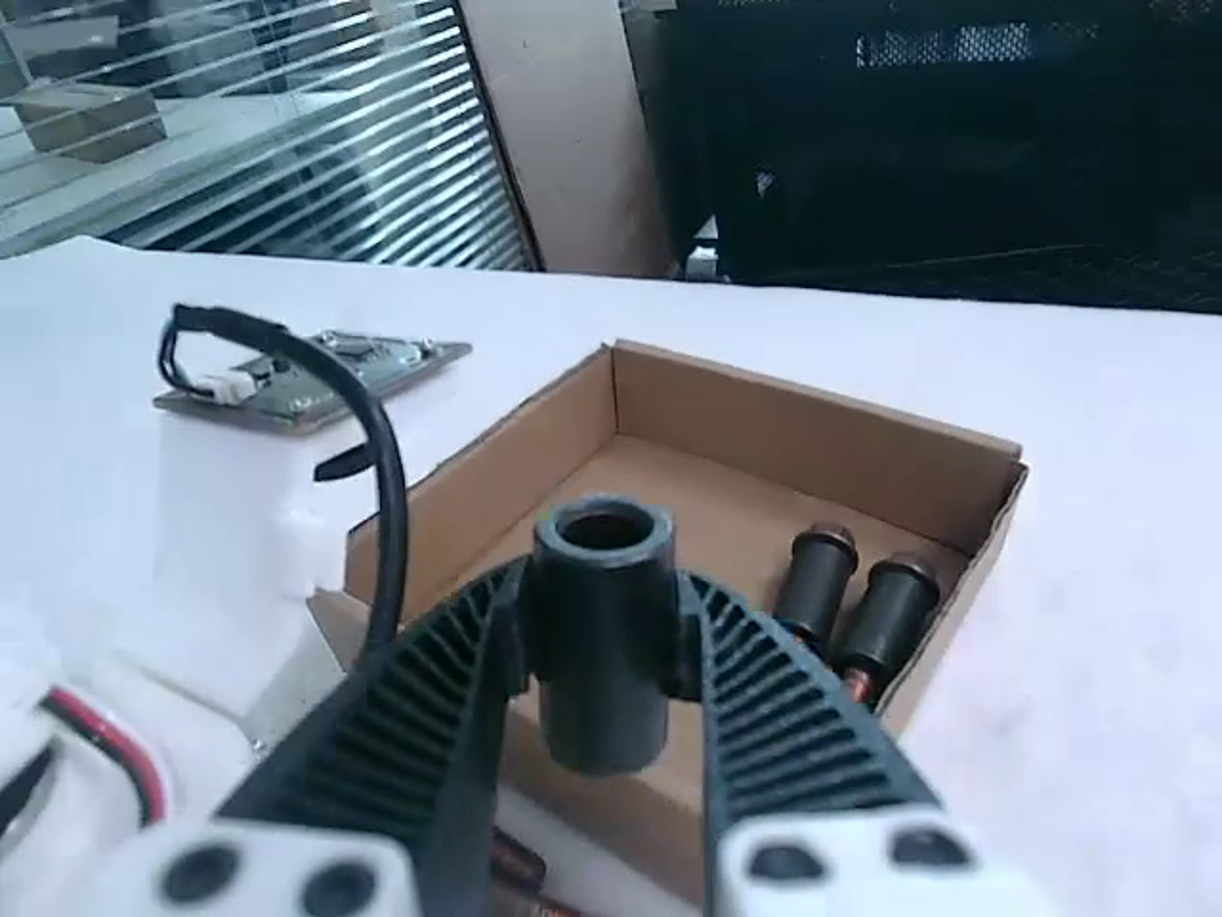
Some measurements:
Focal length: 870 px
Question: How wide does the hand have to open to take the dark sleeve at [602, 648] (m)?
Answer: 0.023 meters

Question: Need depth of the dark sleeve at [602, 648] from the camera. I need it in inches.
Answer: 4.6 inches

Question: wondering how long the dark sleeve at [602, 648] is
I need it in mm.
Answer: 41 millimeters

